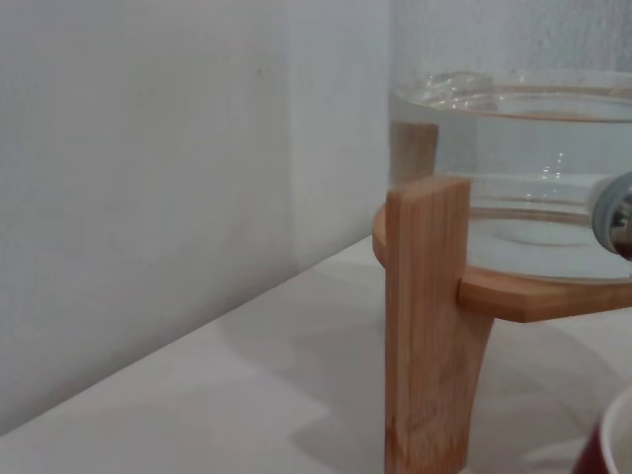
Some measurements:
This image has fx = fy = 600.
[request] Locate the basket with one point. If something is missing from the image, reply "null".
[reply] null
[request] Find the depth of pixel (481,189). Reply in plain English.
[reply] I'd say 246mm.
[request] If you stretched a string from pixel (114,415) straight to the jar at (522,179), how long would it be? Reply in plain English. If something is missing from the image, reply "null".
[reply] It comes to 234mm.
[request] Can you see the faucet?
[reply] Yes.
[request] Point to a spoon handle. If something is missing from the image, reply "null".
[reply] null
